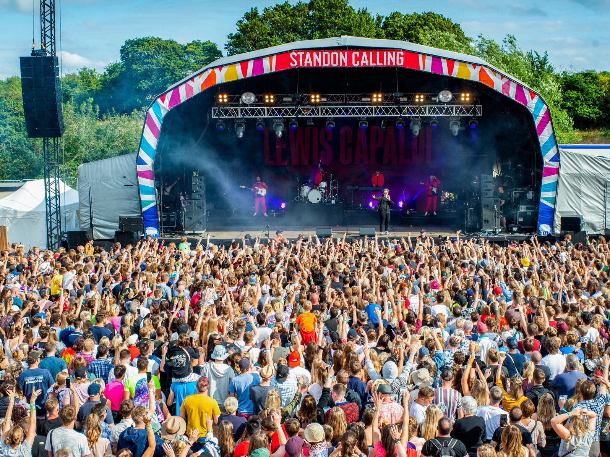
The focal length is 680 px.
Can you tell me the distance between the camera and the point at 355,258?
36.4 ft

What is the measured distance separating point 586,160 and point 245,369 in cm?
1706

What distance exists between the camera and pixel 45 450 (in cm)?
472

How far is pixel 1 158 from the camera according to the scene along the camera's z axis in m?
39.8

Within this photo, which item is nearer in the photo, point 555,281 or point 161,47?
point 555,281

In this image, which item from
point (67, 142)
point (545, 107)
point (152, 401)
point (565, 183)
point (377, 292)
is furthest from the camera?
point (67, 142)

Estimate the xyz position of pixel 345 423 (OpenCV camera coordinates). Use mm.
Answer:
(271, 1291, 4467)

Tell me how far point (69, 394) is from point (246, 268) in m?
5.54

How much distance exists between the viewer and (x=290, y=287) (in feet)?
27.9

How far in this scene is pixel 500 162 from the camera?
19.1 metres

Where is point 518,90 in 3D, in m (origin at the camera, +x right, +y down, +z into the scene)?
(4.92, -3.18, 15.36)

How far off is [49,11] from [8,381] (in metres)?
12.7

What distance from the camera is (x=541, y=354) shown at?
5.80 meters

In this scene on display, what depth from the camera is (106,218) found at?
1967cm

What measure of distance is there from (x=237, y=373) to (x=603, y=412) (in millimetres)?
2823

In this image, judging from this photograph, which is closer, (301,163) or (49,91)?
(49,91)

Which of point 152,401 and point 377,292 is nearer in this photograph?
point 152,401

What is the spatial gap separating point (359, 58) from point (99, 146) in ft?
84.3

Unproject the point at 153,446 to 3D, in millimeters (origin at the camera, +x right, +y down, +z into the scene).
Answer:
(-1000, 1445, 4540)

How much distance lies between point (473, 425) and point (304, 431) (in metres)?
1.18

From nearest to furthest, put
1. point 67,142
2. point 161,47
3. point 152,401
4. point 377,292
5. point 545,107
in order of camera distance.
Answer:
point 152,401
point 377,292
point 545,107
point 67,142
point 161,47

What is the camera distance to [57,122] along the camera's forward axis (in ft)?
53.0

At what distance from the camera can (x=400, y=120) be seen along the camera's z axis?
18.5 meters
